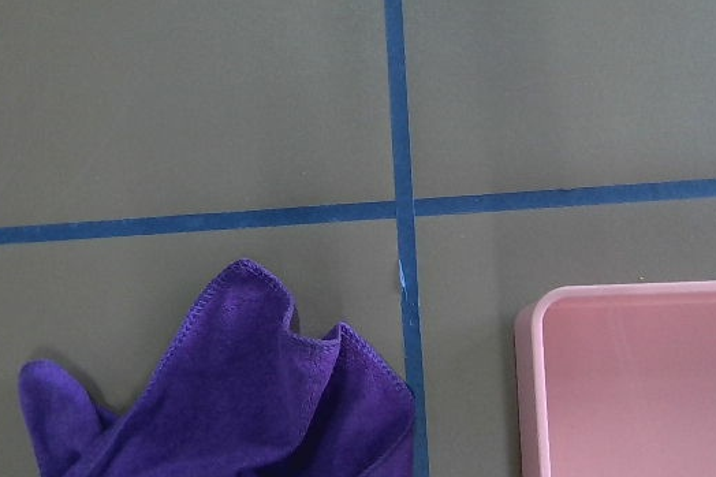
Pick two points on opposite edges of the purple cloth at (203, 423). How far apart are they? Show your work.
Physical span ≈ 21.9 cm
Edge pixels: (26, 423), (413, 423)
Apparent span = 413 − 26 = 387 px
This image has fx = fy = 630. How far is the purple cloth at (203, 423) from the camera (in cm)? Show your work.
Distance = focal length × physical span ÷ apparent span = 630 × 21.9 ÷ 387 = 35.7 cm
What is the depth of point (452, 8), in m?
0.361
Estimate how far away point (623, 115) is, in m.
0.351
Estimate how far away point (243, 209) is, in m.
0.363
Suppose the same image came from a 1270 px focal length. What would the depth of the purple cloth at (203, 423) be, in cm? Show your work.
Distance = focal length × physical span ÷ apparent span = 1270 × 21.9 ÷ 387 = 71.9 cm
